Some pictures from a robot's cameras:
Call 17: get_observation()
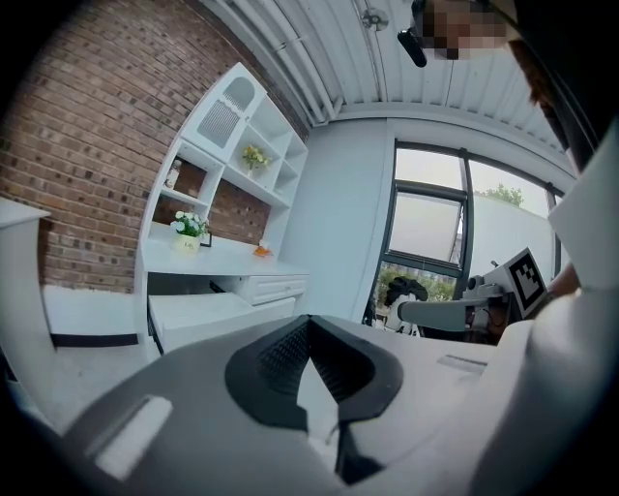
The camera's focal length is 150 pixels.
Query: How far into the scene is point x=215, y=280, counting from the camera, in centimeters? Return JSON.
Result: {"estimate_cm": 70.4}
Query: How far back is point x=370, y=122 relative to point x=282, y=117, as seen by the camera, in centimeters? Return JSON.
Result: {"estimate_cm": 48.1}
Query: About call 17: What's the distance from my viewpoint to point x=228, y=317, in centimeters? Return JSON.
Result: {"estimate_cm": 25.4}
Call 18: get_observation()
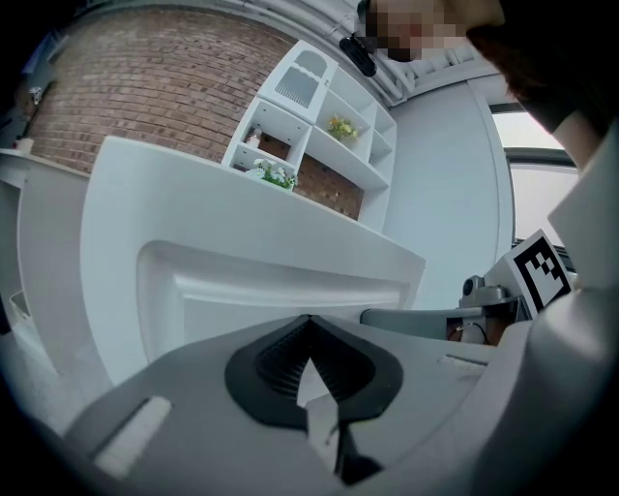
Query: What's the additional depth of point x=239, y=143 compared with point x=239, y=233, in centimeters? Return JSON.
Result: {"estimate_cm": 37.1}
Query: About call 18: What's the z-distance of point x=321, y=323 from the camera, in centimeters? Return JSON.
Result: {"estimate_cm": 9.5}
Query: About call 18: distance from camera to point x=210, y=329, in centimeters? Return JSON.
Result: {"estimate_cm": 8.5}
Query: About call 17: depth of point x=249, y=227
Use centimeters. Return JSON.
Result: {"estimate_cm": 132.1}
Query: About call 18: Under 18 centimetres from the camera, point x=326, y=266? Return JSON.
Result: {"estimate": true}
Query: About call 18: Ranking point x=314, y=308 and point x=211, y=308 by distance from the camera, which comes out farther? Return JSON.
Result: {"estimate": "point x=314, y=308"}
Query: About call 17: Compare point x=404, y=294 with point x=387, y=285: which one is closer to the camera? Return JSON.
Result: {"estimate": "point x=404, y=294"}
